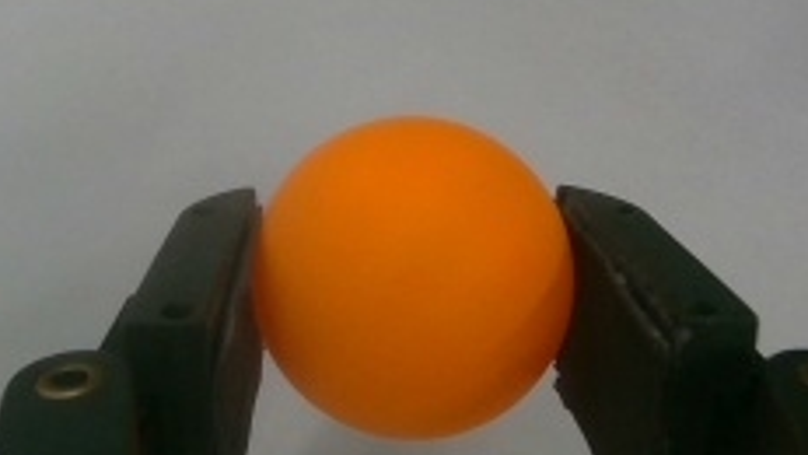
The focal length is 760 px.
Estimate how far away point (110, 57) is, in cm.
20.4
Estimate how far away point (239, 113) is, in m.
0.198
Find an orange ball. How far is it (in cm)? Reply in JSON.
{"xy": [410, 285], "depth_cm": 6.9}
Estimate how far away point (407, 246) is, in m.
0.069
